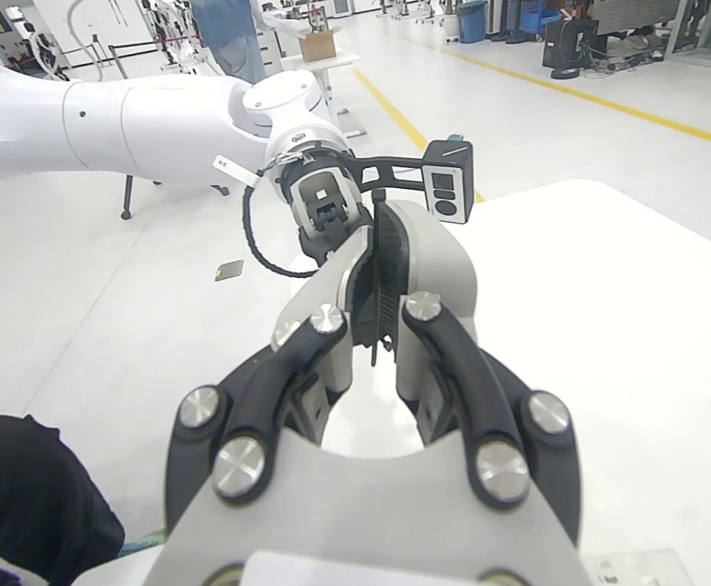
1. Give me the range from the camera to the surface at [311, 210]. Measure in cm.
23.1 centimetres
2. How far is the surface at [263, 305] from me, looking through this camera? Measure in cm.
152.4 centimetres
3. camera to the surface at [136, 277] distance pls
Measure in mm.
1836 millimetres
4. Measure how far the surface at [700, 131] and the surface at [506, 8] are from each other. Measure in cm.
329.5 centimetres
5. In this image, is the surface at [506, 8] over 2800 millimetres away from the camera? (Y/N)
Y
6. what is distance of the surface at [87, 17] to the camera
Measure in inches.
184.4 inches
